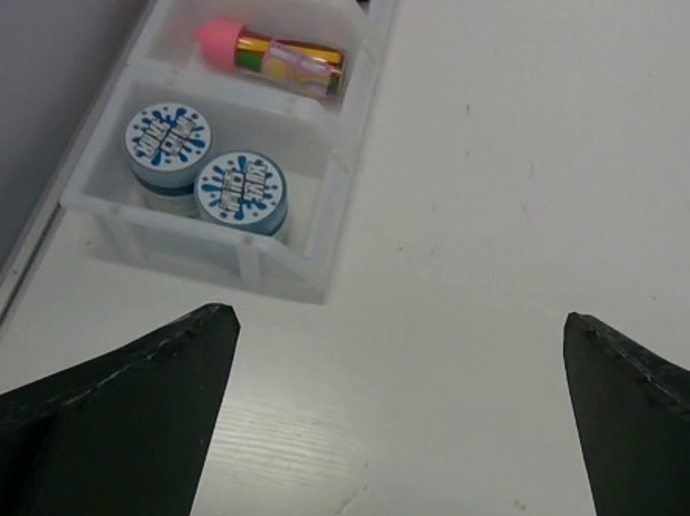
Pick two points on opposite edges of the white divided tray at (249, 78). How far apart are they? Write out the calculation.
True size ~ 18.9 cm
Edge pixels: (132, 51), (368, 107)
Apparent size = sqrt((368 - 132)**2 + (107 - 51)**2) = 243 px
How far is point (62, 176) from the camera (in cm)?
49.1
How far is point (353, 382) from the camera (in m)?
0.462
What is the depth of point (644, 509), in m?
0.094
